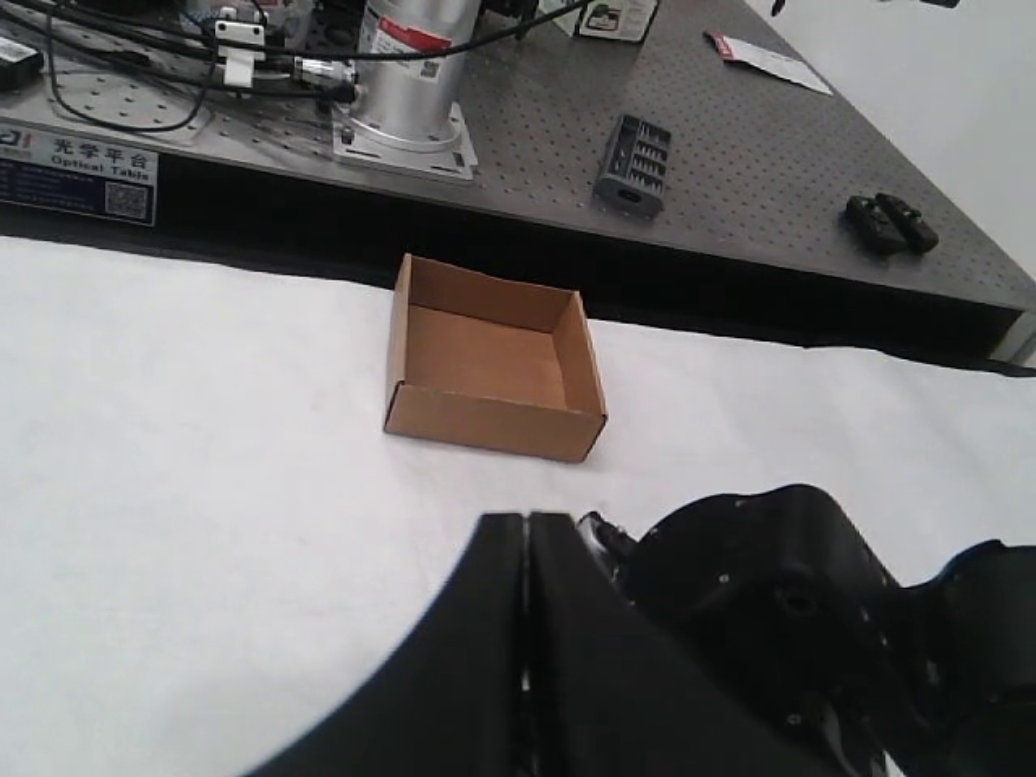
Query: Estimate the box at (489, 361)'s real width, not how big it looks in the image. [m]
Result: 0.159 m
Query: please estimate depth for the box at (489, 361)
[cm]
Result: 64.7 cm
